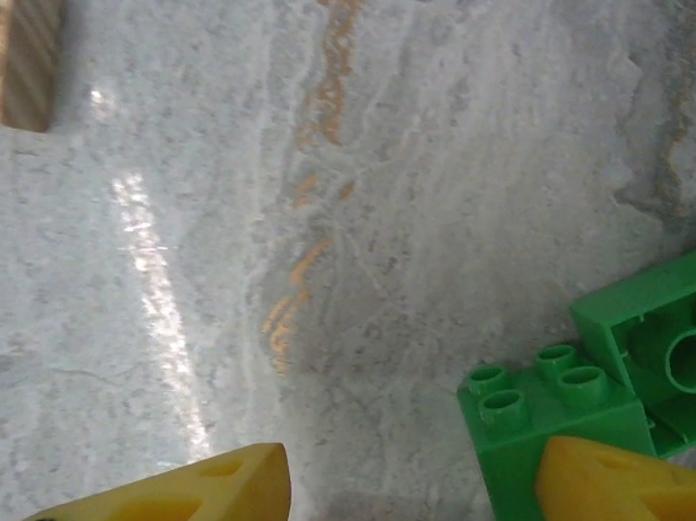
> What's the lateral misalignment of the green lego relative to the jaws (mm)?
25 mm right
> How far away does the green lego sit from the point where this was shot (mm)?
99 mm
